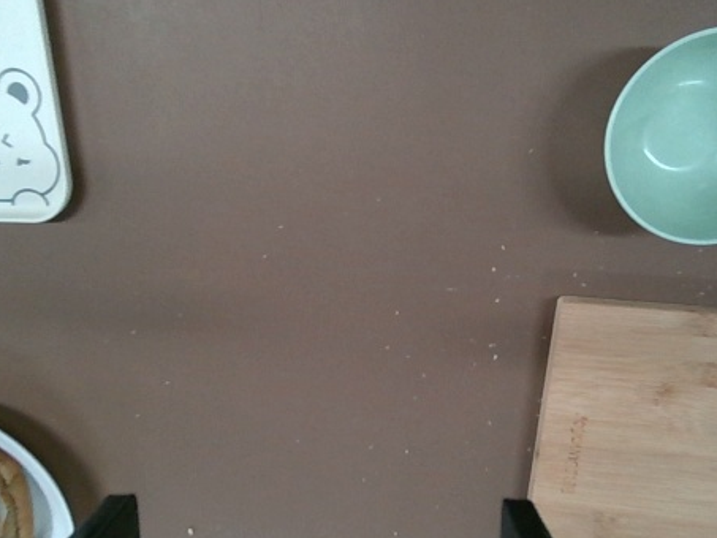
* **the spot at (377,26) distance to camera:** 40.6 centimetres.
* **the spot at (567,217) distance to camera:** 41.9 centimetres.
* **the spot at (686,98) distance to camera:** 37.0 centimetres.
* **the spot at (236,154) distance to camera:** 44.6 centimetres.
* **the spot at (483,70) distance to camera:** 40.2 centimetres.
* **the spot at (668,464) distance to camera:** 44.2 centimetres.
